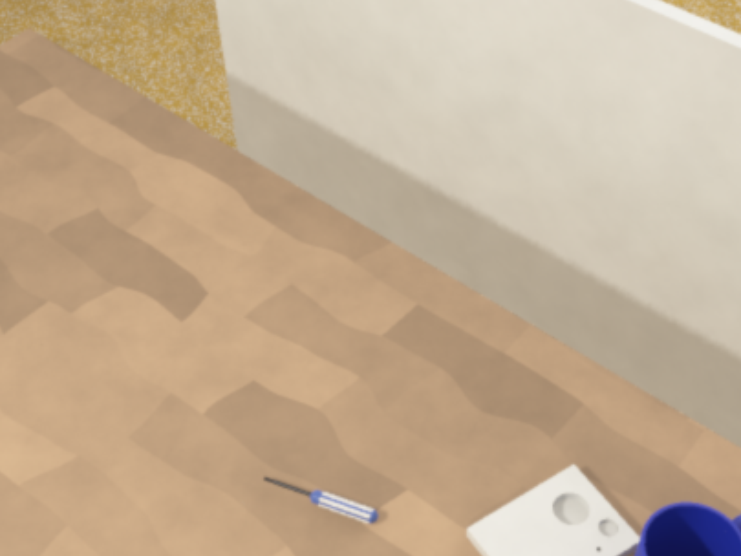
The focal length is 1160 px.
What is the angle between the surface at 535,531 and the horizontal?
0 deg
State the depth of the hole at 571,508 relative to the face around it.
0.4 in
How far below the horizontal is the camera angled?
48 deg
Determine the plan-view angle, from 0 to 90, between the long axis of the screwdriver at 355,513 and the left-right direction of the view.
23 deg
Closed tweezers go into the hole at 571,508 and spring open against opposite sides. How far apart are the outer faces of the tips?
1.3 in
